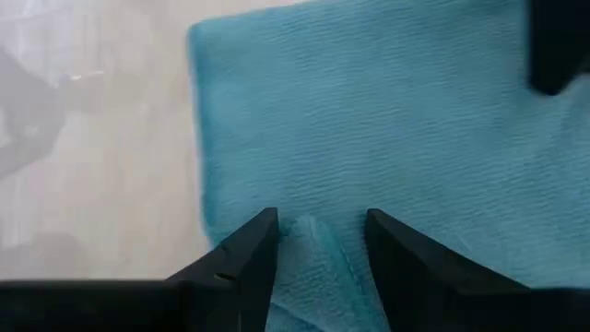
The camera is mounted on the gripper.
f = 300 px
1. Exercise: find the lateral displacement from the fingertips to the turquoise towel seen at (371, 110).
Right 2.1 centimeters
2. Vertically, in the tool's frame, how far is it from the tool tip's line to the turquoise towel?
Up 3.4 centimeters
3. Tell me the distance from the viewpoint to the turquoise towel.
12.5 centimeters
